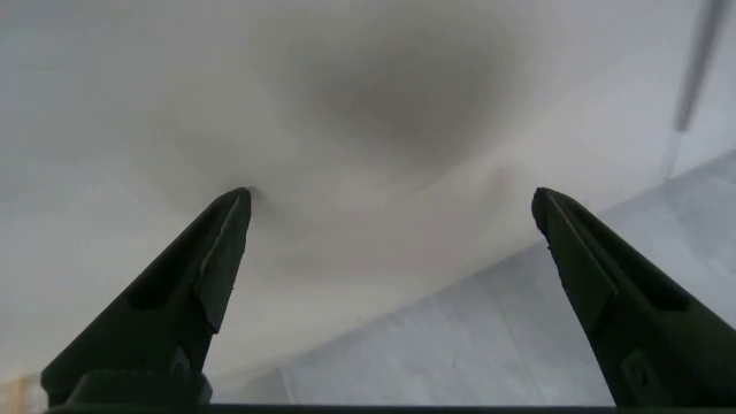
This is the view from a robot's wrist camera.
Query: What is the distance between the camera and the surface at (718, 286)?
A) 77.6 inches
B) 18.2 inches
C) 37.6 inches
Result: B
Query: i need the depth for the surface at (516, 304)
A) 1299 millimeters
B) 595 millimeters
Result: B
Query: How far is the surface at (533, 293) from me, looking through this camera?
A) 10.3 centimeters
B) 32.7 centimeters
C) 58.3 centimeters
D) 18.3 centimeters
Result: C
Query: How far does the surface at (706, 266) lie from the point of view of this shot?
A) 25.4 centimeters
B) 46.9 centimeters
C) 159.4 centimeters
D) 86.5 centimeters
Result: B
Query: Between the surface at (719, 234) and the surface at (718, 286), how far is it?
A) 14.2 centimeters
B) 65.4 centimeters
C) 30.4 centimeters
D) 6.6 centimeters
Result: D
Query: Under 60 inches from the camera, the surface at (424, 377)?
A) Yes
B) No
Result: A
